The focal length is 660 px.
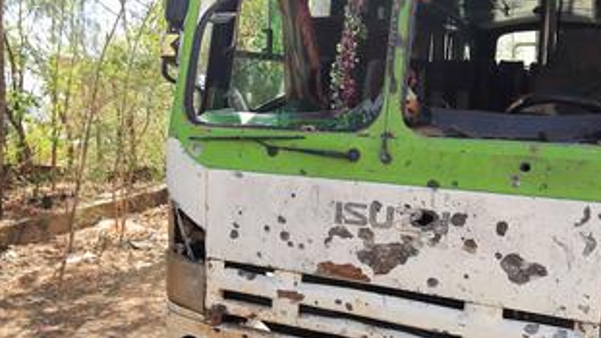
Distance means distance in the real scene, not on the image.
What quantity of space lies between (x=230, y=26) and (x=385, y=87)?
108 cm

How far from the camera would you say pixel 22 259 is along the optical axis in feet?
21.4

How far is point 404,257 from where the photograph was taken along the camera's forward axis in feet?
7.95

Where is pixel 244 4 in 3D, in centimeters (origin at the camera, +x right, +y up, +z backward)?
(-28, 81, -320)

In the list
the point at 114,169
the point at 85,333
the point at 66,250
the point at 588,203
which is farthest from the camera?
the point at 114,169

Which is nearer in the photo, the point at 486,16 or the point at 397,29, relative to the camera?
the point at 397,29

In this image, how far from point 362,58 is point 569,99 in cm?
89

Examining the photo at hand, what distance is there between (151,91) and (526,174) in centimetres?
639

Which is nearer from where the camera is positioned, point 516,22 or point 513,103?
point 513,103

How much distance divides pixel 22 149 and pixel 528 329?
756 cm

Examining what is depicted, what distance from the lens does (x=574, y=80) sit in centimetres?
319

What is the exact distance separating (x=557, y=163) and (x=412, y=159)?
496 millimetres

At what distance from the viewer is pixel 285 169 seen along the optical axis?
2626mm

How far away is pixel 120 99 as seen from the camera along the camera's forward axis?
7.37 metres

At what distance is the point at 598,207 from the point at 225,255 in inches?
57.1

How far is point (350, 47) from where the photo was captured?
3.02 metres

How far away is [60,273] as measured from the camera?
5977 mm

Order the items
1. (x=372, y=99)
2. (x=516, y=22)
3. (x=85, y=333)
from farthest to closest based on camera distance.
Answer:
(x=85, y=333) > (x=516, y=22) > (x=372, y=99)

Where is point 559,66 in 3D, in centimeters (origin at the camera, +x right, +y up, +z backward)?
(143, 57, -358)

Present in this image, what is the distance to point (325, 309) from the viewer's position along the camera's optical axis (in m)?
2.60

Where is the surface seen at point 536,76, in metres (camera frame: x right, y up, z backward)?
(1.30, 0.51, -3.59)

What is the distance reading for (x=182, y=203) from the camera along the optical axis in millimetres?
2909
